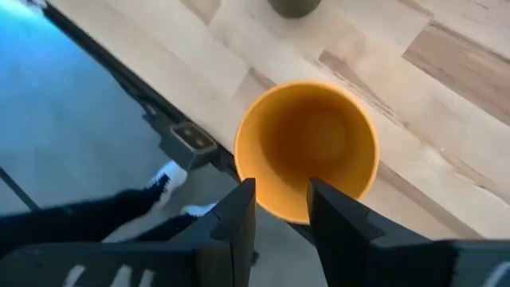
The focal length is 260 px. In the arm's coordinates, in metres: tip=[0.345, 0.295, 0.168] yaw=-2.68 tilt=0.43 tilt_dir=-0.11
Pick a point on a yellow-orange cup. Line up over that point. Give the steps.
Yellow-orange cup: pixel (305, 138)
Going straight down, the gripper lands at: (330, 142)
Offset right in the image: about -0.025 m
Offset up in the image: about 0.004 m
Image right, in the arm's axes = (cos(yaw), sin(yaw)) = (cos(-2.68), sin(-2.68)) = (-0.895, -0.445)
Image up, in the arm's axes = (-sin(yaw), cos(yaw)) = (0.445, -0.895)
Move = offset right * image right + offset up * image up = -0.025 * (-0.895, -0.445) + 0.004 * (0.445, -0.895) = (0.024, 0.008) m
Goal = tip + move = (0.345, 0.295) + (0.024, 0.008) = (0.369, 0.303) m
Length of the move = sqrt(0.024^2 + 0.008^2) = 0.025 m
Lined up to begin with (within 0.02 m)? 0.025 >= 0.02, so no
